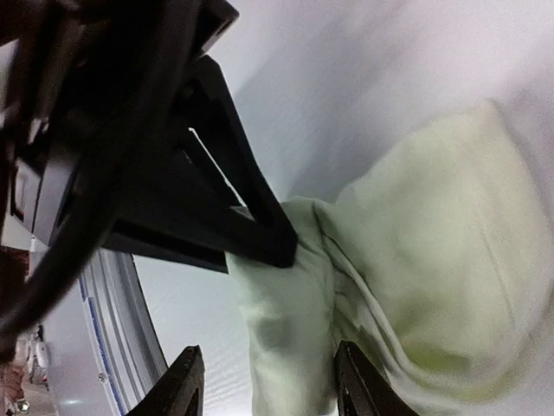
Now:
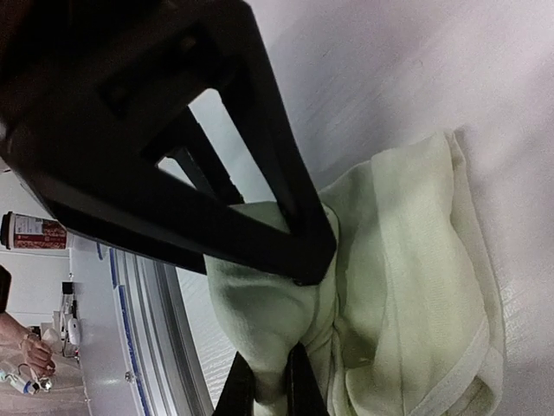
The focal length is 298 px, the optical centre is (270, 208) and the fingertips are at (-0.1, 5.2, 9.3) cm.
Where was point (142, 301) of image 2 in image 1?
[110, 307]
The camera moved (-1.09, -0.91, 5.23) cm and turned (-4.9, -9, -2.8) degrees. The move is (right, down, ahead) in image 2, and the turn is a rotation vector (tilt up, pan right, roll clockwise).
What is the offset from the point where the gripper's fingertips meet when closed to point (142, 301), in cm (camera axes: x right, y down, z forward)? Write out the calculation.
Same point in image 1: (110, 307)
Lens distortion: too large to triangulate
Depth ≈ 20.3 cm
Right of the camera ≈ -9.7 cm
Down from the camera ≈ 7.0 cm
From the fingertips = (right, down, depth) − fingertips = (-9.7, 7.0, 20.3) − (-0.1, 5.2, 9.3) = (-9.6, 1.8, 11.0) cm
Would the fingertips close on that exact spot? no
